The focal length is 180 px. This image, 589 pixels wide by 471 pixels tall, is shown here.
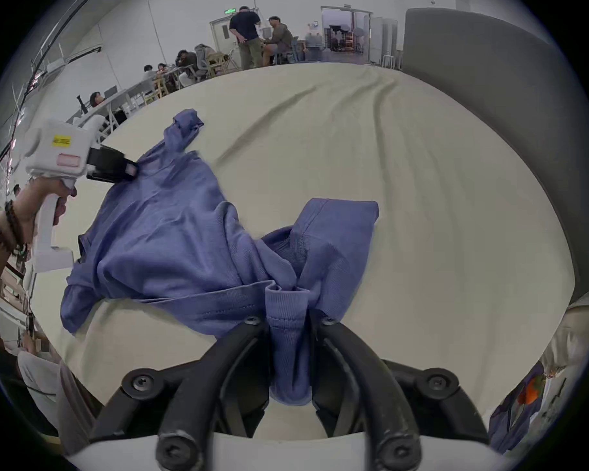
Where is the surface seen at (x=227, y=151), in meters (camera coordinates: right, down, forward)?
(-0.098, -0.125, 0.243)

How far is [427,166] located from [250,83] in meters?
0.679

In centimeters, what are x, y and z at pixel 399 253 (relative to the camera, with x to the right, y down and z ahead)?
(9.1, 1.6, 14.3)

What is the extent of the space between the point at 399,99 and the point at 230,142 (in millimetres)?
462

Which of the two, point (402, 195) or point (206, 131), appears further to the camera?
point (206, 131)

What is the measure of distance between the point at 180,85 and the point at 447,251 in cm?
538.8

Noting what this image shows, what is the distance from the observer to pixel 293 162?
212 mm

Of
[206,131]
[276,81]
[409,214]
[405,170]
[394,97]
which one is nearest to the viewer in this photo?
[409,214]

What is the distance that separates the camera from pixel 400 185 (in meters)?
0.183

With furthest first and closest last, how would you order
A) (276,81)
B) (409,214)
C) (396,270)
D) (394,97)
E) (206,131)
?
(276,81) → (394,97) → (206,131) → (409,214) → (396,270)

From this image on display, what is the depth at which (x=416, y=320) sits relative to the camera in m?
0.116

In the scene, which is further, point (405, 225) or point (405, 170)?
point (405, 170)

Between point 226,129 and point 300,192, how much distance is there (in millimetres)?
226

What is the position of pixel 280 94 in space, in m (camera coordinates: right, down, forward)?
(-0.033, -0.367, 0.386)

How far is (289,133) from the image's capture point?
25.4 cm

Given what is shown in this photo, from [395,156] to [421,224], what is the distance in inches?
4.42

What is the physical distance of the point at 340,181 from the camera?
189mm

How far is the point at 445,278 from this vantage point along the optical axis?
0.126m

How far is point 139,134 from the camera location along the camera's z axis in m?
0.413

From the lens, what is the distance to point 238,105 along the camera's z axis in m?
0.365

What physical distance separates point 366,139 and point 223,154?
212 mm

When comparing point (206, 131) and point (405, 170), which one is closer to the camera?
point (405, 170)

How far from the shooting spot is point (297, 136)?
0.247 metres
